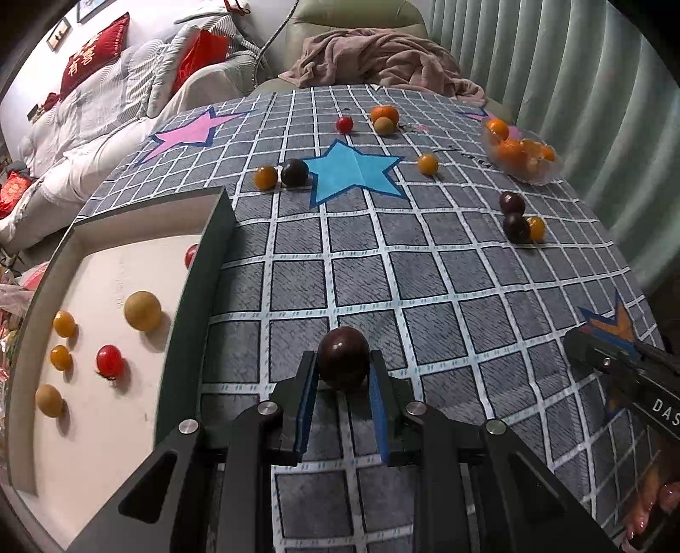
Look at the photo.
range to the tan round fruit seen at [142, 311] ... 0.124 m.
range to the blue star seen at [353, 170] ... 0.242 m.
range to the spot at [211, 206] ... 0.179 m.
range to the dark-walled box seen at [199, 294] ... 0.136 m.
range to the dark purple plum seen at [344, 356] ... 0.110 m.
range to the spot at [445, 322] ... 0.151 m.
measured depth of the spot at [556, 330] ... 0.146 m.
